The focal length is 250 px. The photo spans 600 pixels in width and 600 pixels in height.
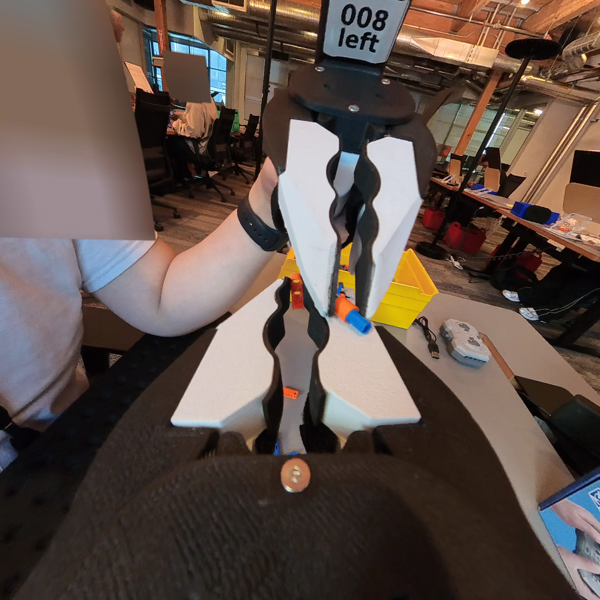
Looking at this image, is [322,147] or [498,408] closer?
[322,147]

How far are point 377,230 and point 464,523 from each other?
3.55 inches

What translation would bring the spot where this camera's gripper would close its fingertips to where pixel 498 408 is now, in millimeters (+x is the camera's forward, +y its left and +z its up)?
(237, -310, -181)

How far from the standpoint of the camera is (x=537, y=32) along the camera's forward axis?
4.272 metres

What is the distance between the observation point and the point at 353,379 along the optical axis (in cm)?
7.5

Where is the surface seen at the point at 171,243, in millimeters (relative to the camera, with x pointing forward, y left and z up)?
(2100, 1075, 468)

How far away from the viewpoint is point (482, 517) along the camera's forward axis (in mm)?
47

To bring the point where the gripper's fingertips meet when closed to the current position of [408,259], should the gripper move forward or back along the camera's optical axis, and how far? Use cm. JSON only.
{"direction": "forward", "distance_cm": 46.1}

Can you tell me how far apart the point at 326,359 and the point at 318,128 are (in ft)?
0.377

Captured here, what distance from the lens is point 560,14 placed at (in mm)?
3866

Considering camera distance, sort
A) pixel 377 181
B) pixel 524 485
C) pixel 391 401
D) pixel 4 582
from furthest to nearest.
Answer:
1. pixel 524 485
2. pixel 4 582
3. pixel 377 181
4. pixel 391 401

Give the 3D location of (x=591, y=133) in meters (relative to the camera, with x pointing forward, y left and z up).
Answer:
(4.865, -5.632, 3.222)

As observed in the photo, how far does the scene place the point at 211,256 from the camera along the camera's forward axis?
0.283 m

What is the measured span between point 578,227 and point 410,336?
233.9 cm

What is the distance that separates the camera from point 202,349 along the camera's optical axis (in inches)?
3.38

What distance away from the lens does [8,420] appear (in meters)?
0.224

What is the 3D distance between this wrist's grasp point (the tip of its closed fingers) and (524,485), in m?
0.387

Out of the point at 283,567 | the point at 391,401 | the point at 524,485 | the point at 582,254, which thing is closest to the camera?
the point at 283,567

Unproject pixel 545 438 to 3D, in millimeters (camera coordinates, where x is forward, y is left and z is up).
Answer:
(360, -351, -198)

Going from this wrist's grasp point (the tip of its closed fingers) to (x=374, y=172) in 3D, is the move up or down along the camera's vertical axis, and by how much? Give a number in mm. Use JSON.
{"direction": "up", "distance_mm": 47}

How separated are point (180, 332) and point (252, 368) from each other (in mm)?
302

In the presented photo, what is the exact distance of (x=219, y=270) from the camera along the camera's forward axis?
0.932ft

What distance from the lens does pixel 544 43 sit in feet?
6.761

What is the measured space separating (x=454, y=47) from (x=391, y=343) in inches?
286.78

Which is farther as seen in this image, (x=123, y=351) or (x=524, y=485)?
(x=123, y=351)

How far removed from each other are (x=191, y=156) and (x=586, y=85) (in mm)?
7287

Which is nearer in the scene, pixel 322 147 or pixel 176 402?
pixel 176 402
